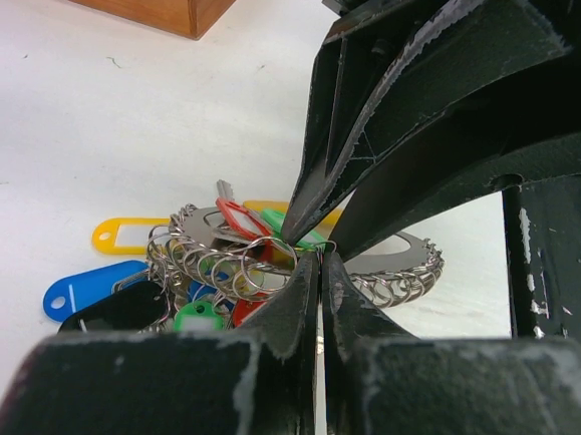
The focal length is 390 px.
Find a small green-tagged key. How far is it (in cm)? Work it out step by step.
Location: (197, 316)
Endpoints: (176, 315), (218, 315)
Size in pixels = 218 - 176 = 42 px
Real size ≈ 1.9 cm
Depth = focal length · real size / size in pixels = 390 · 1.9 / 42 = 17.6 cm
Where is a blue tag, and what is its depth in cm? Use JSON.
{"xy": [70, 295], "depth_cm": 18.2}
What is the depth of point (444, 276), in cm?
23.3
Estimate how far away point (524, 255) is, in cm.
25.5
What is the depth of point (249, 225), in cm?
17.6
